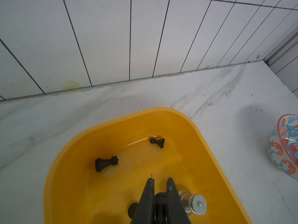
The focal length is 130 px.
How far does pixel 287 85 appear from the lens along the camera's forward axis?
0.399m

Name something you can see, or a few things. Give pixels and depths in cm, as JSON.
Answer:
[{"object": "storage box", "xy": [193, 127], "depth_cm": 15.8}]

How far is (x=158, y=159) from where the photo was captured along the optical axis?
0.191 meters

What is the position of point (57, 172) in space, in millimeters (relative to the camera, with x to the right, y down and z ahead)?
(-78, 48, 114)

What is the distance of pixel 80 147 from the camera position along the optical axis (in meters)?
0.138

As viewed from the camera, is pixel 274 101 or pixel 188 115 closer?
pixel 188 115

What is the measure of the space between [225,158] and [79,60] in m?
0.289

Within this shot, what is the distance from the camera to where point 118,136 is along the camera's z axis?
0.173m

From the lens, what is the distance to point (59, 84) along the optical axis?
231 mm

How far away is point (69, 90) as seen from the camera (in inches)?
9.56

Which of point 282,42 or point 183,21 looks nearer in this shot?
point 183,21

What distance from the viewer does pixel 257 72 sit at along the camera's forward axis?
349mm

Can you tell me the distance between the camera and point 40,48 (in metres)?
0.179

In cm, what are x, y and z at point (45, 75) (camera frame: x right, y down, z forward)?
(-16.2, -5.4, 21.2)

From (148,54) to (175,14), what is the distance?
0.074 meters

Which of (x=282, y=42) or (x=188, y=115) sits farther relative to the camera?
(x=282, y=42)

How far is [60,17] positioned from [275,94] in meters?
0.480

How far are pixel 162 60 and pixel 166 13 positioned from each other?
3.33 inches
